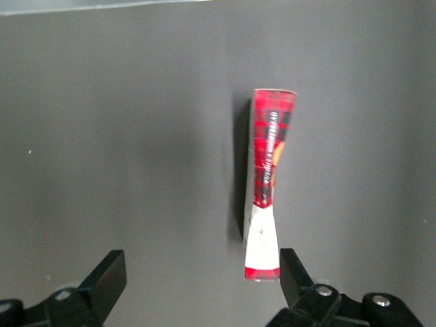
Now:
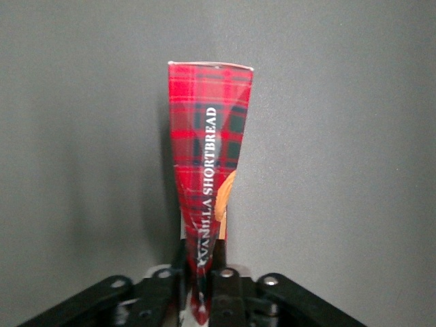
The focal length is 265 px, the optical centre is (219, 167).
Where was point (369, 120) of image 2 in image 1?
[373, 113]
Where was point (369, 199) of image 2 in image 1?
[369, 165]
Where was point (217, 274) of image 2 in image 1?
on the gripper
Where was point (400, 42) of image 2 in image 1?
[400, 60]
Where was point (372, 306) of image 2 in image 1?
[365, 233]
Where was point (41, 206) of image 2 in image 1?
[168, 159]
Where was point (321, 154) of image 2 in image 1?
[338, 134]
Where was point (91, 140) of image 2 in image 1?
[197, 122]
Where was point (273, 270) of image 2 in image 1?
[302, 205]
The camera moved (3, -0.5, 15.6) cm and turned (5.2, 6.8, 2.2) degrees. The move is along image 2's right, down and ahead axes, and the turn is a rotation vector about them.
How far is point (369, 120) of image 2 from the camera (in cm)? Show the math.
Match in image 1: (373, 113)
Lens distortion: small
Corrected for the turn = (373, 113) rotated by (-5.2, -6.8, -2.2) degrees = (330, 135)
Parallax in x = 330 − 369 = -39 px
Pixels from centre = 330 − 219 = 111 px
Depth = (focal length × move right − pixels from centre × move ahead) ÷ parallax = (265 × 3 − 111 × 15.6) ÷ (-39) = (795 − 1731.6) ÷ (-39) = -936.6 ÷ (-39) = 24.0 cm
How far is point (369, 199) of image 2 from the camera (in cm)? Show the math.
Match in image 1: (369, 165)
Lens distortion: small
Corrected for the turn = (369, 165) rotated by (-5.2, -6.8, -2.2) degrees = (330, 184)
Parallax in x = 330 − 369 = -39 px
Pixels from centre = 330 − 219 = 111 px
Depth = (focal length × move right − pixels from centre × move ahead) ÷ parallax = (265 × 3 − 111 × 15.6) ÷ (-39) = (795 − 1731.6) ÷ (-39) = -936.6 ÷ (-39) = 24.0 cm
